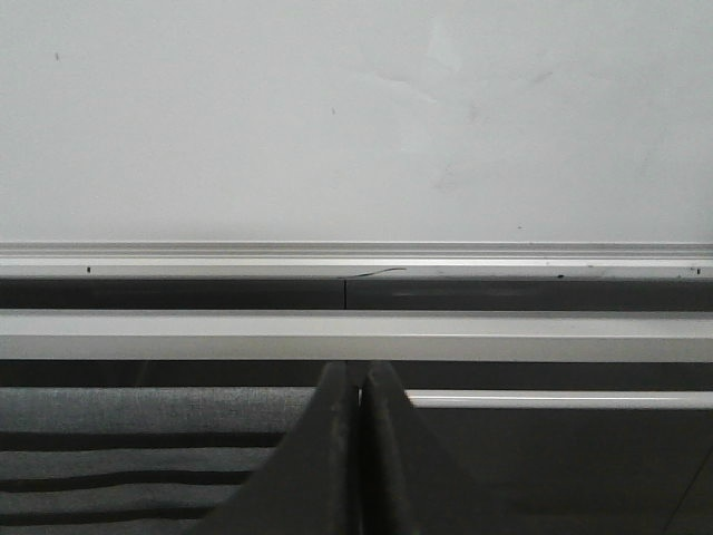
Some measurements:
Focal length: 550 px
* **true distance point 616,22 to point 517,77 (centimetres):** 3.7
* **distance camera to point 323,467 (centimetres):** 7.4
* **which nearer point 371,47 or point 679,263:** point 371,47
* **point 616,22 camera distance (centimetres):** 19.8
* **depth margin point 517,77 over point 315,475 (centimetres):** 13.8
* **d(point 323,467, point 371,47) (centimetres):** 16.7
